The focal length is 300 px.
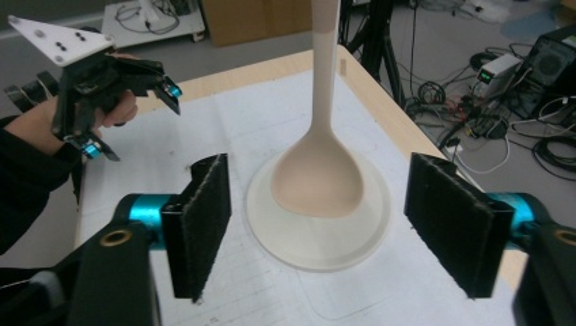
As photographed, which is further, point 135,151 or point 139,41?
point 139,41

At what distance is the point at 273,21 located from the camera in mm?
1902

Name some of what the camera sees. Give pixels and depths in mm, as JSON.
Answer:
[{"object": "spoon", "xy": [319, 177], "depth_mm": 269}]

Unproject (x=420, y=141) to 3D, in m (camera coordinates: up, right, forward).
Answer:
(0.037, 0.236, 0.525)

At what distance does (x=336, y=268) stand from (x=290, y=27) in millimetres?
1904

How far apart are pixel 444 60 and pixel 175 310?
197.9 centimetres

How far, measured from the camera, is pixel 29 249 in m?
1.189

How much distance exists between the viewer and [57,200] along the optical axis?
133.4 centimetres

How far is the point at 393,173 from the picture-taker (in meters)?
0.464

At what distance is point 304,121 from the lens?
544 millimetres

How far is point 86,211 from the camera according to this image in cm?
44.7

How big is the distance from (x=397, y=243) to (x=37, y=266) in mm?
1382

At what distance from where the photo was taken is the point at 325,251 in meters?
0.378

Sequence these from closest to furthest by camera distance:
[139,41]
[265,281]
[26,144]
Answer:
[265,281]
[26,144]
[139,41]

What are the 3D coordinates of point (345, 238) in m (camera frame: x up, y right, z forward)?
(-0.100, 0.076, 0.387)

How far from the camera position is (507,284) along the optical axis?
13.86 inches

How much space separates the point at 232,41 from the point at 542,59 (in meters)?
1.616

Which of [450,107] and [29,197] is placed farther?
[450,107]
